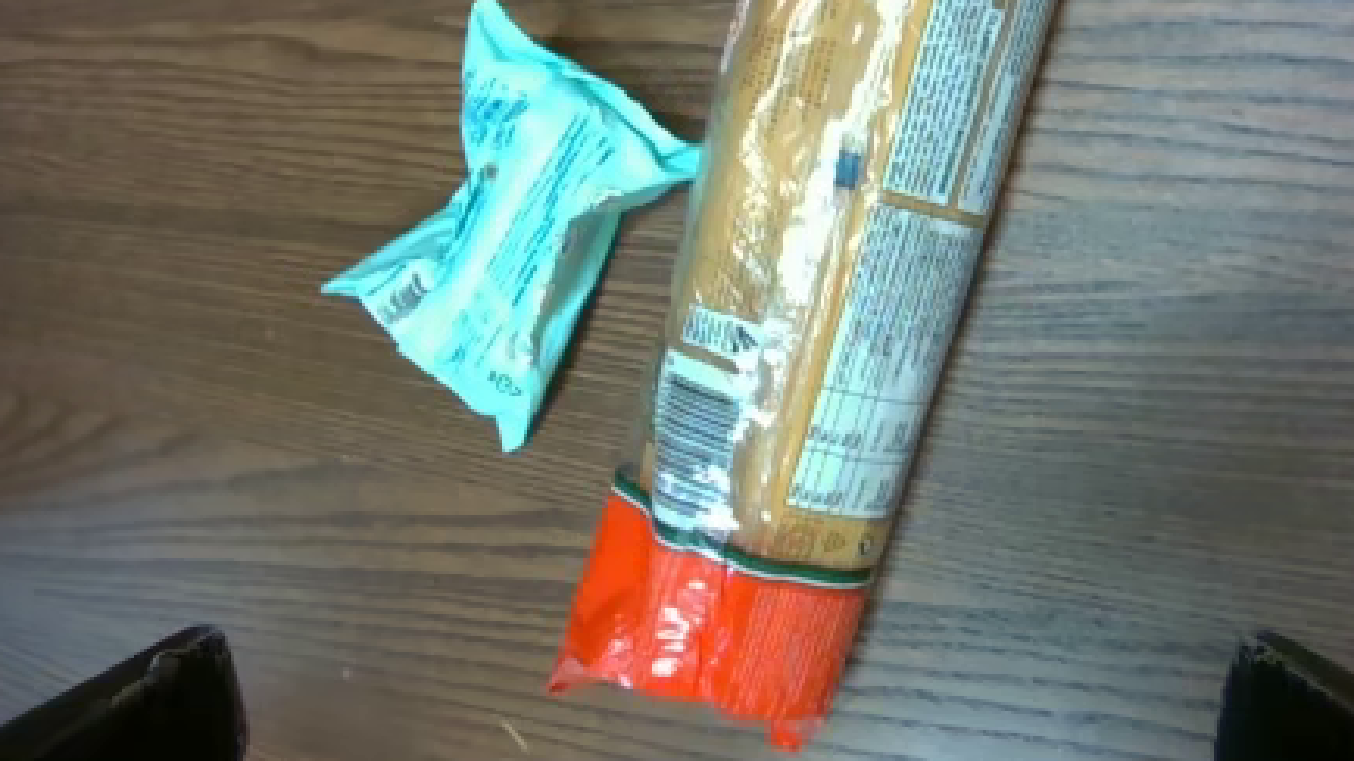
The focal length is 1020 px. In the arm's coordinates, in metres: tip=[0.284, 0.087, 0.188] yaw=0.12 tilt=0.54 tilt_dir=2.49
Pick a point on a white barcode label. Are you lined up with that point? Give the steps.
White barcode label: at (703, 403)
Where the gripper would land: (1011, 403)
Gap right in the picture ≈ -0.071 m
Gap up in the picture ≈ 0.002 m
Picture right, in the arm's axes = (cos(yaw), sin(yaw)) = (cos(0.12), sin(0.12)) = (0.993, 0.120)
Picture up, in the arm's axes = (-sin(yaw), cos(yaw)) = (-0.120, 0.993)
Move = gap right × picture right + gap up × picture up = -0.071 × (0.993, 0.120) + 0.002 × (-0.120, 0.993) = (-0.071, -0.007) m
Target = tip + move = (0.284, 0.087) + (-0.071, -0.007) = (0.213, 0.080) m
Length of the move = √((-0.071)² + (-0.007)²) = 0.071 m
Lined up (within 0.02 m)? 0.071 ≥ 0.02, so no
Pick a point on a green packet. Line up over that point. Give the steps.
Green packet: at (472, 288)
Where the gripper would land: (1011, 403)
Gap right in the picture ≈ -0.157 m
Gap up in the picture ≈ 0.029 m
Picture right, in the arm's axes = (cos(yaw), sin(yaw)) = (cos(0.12), sin(0.12)) = (0.993, 0.120)
Picture up, in the arm's axes = (-sin(yaw), cos(yaw)) = (-0.120, 0.993)
Move = gap right × picture right + gap up × picture up = -0.157 × (0.993, 0.120) + 0.029 × (-0.120, 0.993) = (-0.159, 0.010) m
Target = tip + move = (0.284, 0.087) + (-0.159, 0.010) = (0.125, 0.097) m
Length of the move = √((-0.159)² + 0.010²) = 0.159 m
Lined up before moving (within 0.02 m)? 0.159 ≥ 0.02, so no
